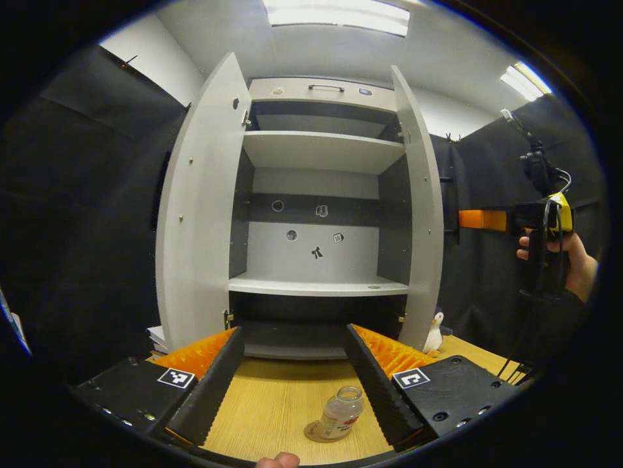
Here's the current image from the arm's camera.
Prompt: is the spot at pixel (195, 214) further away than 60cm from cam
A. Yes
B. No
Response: B.

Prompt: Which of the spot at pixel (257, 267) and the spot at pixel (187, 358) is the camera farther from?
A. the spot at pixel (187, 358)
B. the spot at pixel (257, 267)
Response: B.

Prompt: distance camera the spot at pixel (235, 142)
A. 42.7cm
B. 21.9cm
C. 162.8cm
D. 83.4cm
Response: A.

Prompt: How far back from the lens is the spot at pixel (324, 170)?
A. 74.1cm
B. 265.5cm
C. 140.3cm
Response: A.

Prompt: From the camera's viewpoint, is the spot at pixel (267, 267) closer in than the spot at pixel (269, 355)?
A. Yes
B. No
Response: B.

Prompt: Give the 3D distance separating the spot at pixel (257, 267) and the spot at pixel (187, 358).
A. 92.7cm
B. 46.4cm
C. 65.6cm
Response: C.

